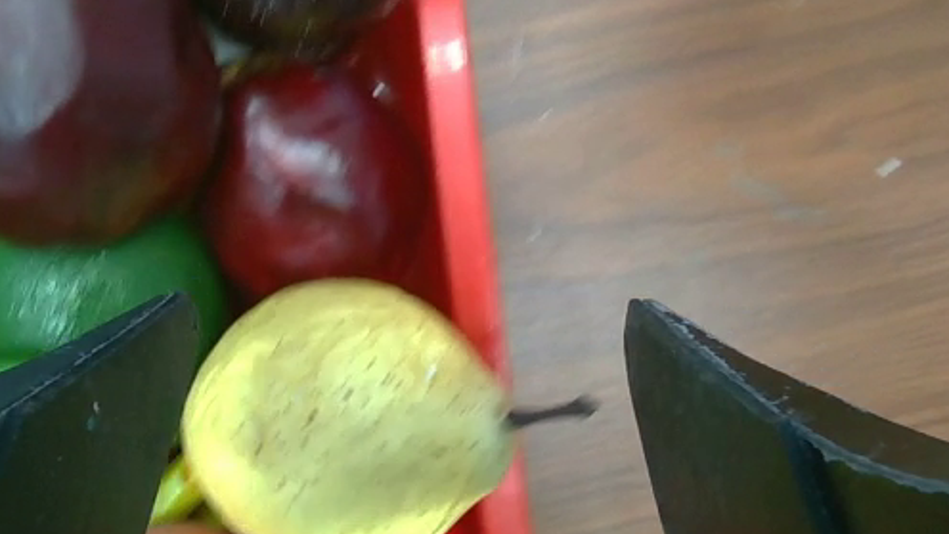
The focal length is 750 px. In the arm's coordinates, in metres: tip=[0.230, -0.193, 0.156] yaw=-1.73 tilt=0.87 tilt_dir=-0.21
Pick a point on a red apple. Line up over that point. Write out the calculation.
Red apple: pixel (318, 182)
Spot straight below the gripper: (403, 289)
Gap right in the picture ≈ -0.024 m
Gap up in the picture ≈ 0.029 m
Picture right, in the arm's axes = (cos(yaw), sin(yaw)) = (cos(-1.73), sin(-1.73)) = (-0.159, -0.987)
Picture up, in the arm's axes = (-sin(yaw), cos(yaw)) = (0.987, -0.159)
Move = gap right × picture right + gap up × picture up = -0.024 × (-0.159, -0.987) + 0.029 × (0.987, -0.159) = (0.032, 0.019) m
Target = tip + move = (0.230, -0.193) + (0.032, 0.019) = (0.262, -0.174) m
Length of the move = √(0.032² + 0.019²) = 0.037 m
Lined up before the move (within 0.02 m)? 0.037 ≥ 0.02, so no
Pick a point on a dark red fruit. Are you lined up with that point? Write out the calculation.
Dark red fruit: pixel (50, 77)
Spot straight below the gripper: (403, 289)
Gap right in the picture ≈ -0.074 m
Gap up in the picture ≈ 0.048 m
Picture right, in the arm's axes = (cos(yaw), sin(yaw)) = (cos(-1.73), sin(-1.73)) = (-0.159, -0.987)
Picture up, in the arm's axes = (-sin(yaw), cos(yaw)) = (0.987, -0.159)
Move = gap right × picture right + gap up × picture up = -0.074 × (-0.159, -0.987) + 0.048 × (0.987, -0.159) = (0.059, 0.065) m
Target = tip + move = (0.230, -0.193) + (0.059, 0.065) = (0.289, -0.128) m
Length of the move = √(0.059² + 0.065²) = 0.088 m
Lined up (within 0.02 m)? 0.088 ≥ 0.02, so no
